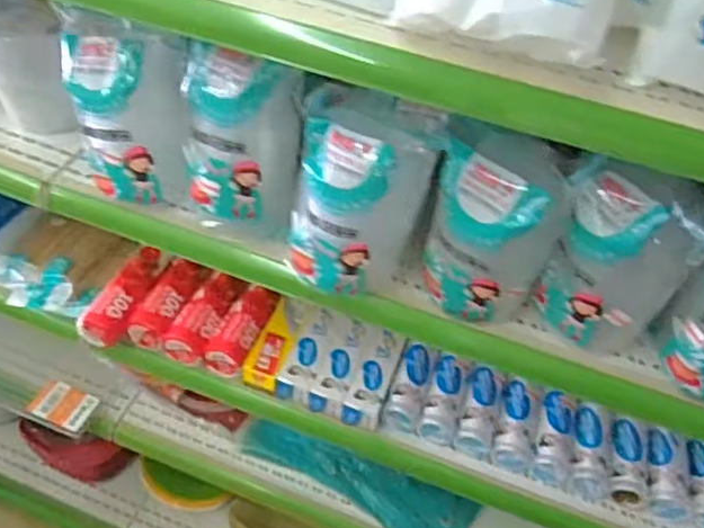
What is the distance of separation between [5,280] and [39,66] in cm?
39.5

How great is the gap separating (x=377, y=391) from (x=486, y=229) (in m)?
0.400

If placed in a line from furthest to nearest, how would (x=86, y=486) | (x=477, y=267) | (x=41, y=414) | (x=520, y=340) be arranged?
1. (x=86, y=486)
2. (x=41, y=414)
3. (x=520, y=340)
4. (x=477, y=267)

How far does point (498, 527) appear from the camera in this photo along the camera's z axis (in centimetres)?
122.6

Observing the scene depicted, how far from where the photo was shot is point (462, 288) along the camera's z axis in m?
0.675

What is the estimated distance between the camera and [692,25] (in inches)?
18.15

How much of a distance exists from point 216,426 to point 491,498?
0.527 metres

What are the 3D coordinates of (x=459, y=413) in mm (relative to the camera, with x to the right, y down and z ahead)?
(146, 204, 944)

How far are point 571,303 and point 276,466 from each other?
2.452ft

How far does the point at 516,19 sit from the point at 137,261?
75.4 cm

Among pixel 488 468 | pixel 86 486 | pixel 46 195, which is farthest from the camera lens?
pixel 86 486

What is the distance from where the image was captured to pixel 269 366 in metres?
0.949

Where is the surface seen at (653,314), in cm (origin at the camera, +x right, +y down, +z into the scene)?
(29.2, 4.8, 66.6)

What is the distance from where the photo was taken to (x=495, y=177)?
573mm

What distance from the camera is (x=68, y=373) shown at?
135.1 cm

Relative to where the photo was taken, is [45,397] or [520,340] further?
[45,397]

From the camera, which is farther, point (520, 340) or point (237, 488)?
point (237, 488)

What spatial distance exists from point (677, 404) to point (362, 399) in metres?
0.400

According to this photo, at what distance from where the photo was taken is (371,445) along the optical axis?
3.236ft

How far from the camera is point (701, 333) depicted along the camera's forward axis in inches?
25.17

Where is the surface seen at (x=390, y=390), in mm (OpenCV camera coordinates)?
(53, 173, 948)

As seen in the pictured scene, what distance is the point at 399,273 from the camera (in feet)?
2.442
